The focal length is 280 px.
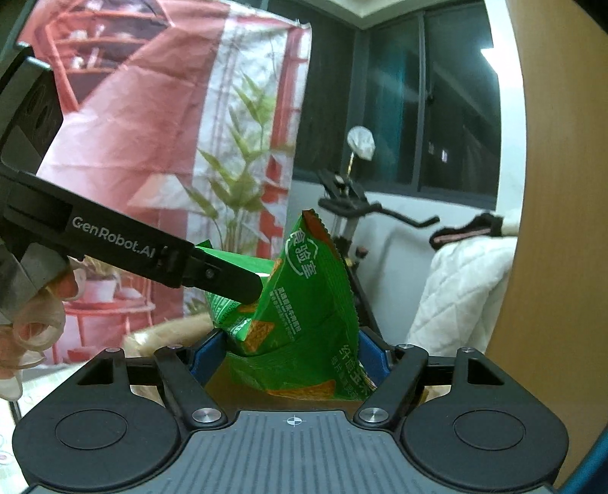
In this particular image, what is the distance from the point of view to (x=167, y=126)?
83.3 centimetres

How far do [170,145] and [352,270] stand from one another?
2.905 ft

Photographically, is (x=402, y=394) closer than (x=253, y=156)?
Yes

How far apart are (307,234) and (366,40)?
2.204 metres

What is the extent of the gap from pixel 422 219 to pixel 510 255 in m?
0.711

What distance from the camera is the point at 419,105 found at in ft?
4.229

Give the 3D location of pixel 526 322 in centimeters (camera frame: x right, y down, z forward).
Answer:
(39.1, 9.8, 35.1)

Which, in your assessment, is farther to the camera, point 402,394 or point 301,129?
point 301,129

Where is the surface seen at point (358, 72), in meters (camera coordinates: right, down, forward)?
(0.445, -1.329, 1.609)

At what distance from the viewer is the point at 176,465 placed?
4.0 centimetres

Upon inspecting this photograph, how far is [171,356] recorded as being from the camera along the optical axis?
0.084 m

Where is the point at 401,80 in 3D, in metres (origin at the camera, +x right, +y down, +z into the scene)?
(0.680, -1.156, 1.426)

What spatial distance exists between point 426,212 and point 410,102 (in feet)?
2.532

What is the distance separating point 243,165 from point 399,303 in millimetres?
958

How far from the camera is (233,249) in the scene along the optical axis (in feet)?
3.578

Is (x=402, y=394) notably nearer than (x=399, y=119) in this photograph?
Yes

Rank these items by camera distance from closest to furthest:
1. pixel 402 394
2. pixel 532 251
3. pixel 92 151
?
pixel 402 394 < pixel 532 251 < pixel 92 151

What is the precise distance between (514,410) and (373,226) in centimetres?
151.7

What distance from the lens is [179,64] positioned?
0.772 meters

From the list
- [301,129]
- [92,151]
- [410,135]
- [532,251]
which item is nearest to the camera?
[532,251]

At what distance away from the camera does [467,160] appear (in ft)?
3.596

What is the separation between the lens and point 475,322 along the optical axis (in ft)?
1.859

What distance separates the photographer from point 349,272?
4.000 ft
